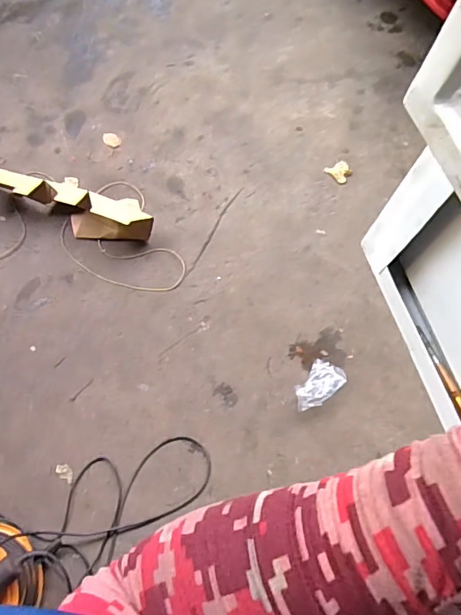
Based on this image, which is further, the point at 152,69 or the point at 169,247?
the point at 152,69

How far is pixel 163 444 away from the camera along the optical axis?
4.273ft

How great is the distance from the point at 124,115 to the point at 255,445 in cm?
123.8

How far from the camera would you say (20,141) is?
1.611 m

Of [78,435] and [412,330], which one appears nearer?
[412,330]

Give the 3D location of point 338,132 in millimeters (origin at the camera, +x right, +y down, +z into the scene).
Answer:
(387, -634, 1736)

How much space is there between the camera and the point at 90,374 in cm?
135.8

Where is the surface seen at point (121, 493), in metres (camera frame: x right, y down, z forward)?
(-0.301, 0.511, 1.263)

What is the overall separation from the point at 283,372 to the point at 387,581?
1.220 m

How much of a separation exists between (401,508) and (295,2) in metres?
2.214

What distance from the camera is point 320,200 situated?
1.592 metres

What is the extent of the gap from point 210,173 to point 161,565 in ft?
4.984

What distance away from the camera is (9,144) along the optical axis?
159.6 centimetres

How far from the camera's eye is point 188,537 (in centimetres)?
22.6

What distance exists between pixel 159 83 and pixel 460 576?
6.105ft

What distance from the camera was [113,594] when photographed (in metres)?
0.220

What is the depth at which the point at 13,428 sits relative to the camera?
4.237 feet

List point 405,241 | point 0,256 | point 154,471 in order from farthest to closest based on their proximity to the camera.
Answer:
point 0,256 > point 154,471 > point 405,241

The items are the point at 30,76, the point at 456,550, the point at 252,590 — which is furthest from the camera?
the point at 30,76

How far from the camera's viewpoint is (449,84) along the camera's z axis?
1.174 feet

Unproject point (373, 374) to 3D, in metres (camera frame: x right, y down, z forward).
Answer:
(0.416, 0.196, 1.406)

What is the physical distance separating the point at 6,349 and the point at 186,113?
3.394 ft

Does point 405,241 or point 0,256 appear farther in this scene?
point 0,256
